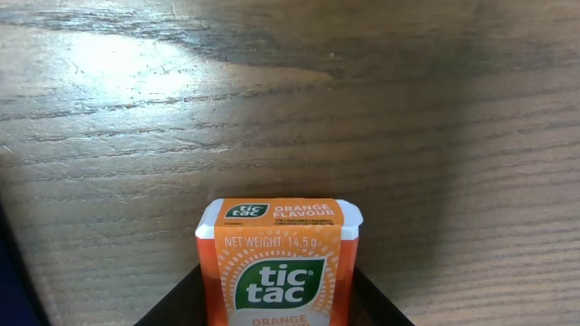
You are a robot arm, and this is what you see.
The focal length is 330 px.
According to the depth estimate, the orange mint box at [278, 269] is 7 cm from the camera.
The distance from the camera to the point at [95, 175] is 8 cm.
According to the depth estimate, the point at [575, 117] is 10 cm from the camera.
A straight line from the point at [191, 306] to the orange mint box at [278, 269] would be 2 cm long.
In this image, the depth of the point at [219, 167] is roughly 8 cm.
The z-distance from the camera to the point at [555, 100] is 9 cm.
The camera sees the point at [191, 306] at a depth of 7 cm.
